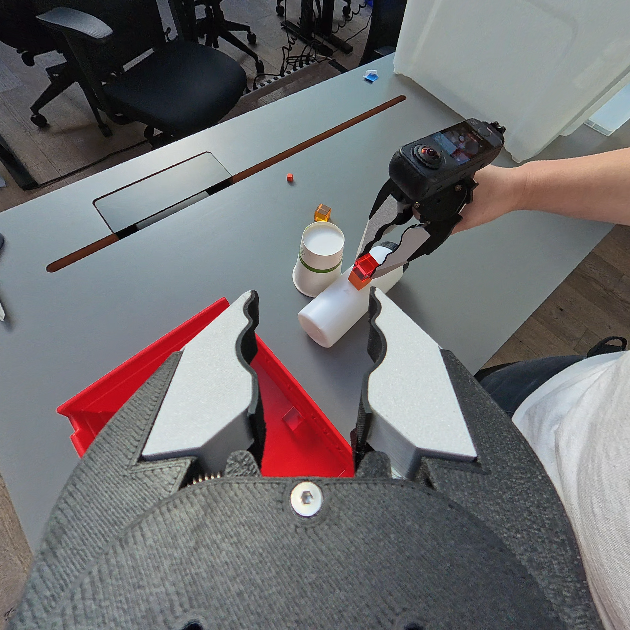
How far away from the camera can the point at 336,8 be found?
94.35 inches

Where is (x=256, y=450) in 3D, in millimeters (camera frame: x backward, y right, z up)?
(-319, -71, -164)

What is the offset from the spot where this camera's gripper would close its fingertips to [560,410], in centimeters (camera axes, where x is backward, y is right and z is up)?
(-11.5, 25.0, -11.1)

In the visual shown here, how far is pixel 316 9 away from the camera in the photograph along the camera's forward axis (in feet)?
7.106

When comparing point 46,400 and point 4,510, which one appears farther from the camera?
point 4,510

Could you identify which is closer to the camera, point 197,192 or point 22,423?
point 22,423

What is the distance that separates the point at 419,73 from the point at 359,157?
33.4 centimetres

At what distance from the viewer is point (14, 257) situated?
45.5cm

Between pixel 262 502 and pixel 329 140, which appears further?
pixel 329 140

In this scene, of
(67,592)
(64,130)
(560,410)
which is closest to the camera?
(67,592)

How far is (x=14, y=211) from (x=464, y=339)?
2.782 feet

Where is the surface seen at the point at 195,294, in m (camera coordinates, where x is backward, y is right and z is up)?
(-0.455, -0.207, 0.036)

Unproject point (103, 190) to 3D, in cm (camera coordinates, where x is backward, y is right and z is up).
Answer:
(-52.2, -41.8, 24.5)

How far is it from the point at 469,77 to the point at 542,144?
0.230m

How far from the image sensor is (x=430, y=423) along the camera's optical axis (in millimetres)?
68

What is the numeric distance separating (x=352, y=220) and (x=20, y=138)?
2.241 m

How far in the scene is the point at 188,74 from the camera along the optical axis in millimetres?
1110

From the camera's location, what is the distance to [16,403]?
37.2 cm

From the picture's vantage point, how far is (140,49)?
3.808ft

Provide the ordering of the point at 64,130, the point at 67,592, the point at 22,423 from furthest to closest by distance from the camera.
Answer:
the point at 64,130 → the point at 22,423 → the point at 67,592

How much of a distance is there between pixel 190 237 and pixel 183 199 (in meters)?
0.097

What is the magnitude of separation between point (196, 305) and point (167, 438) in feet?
1.378

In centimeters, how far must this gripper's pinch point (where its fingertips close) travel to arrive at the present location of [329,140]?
61.9

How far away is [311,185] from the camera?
569 mm

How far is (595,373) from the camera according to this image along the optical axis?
0.270 metres

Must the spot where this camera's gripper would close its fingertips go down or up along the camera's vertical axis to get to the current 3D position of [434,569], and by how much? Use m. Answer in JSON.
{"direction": "down", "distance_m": 0.054}

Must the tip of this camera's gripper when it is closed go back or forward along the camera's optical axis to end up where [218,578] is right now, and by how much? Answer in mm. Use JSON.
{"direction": "back", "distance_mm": 112}
